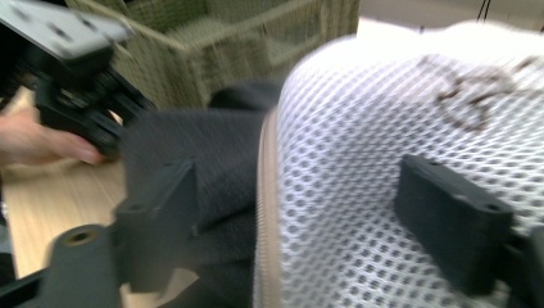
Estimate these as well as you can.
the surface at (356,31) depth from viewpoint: 37.3cm
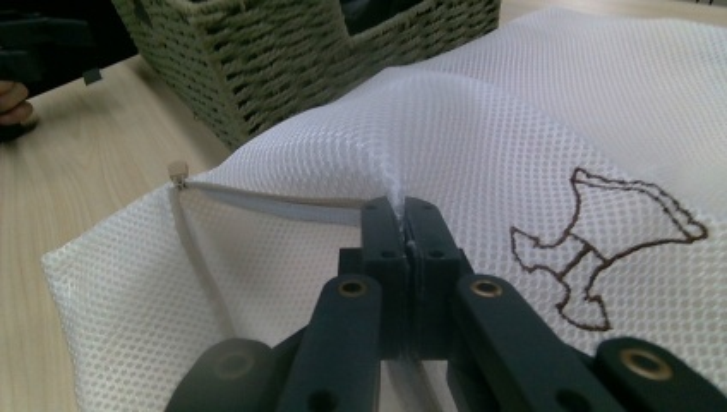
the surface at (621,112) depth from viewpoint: 25.1cm
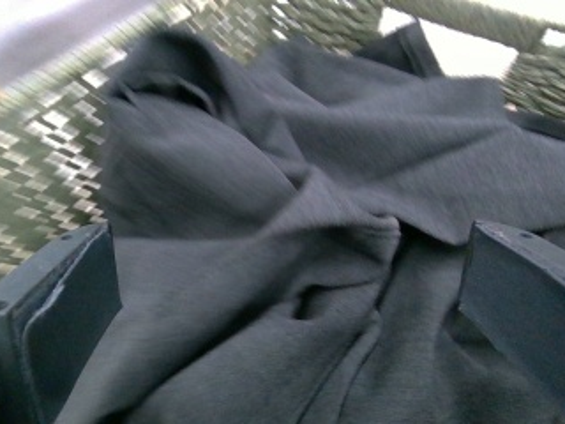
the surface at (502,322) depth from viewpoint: 8.4cm
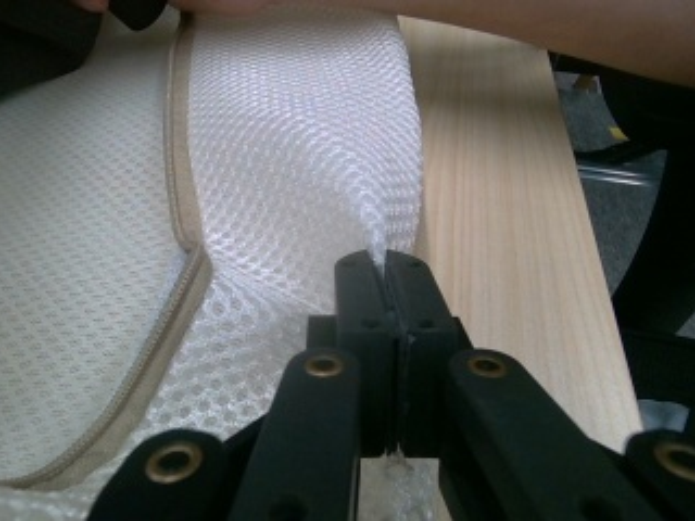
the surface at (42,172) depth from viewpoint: 17.5cm
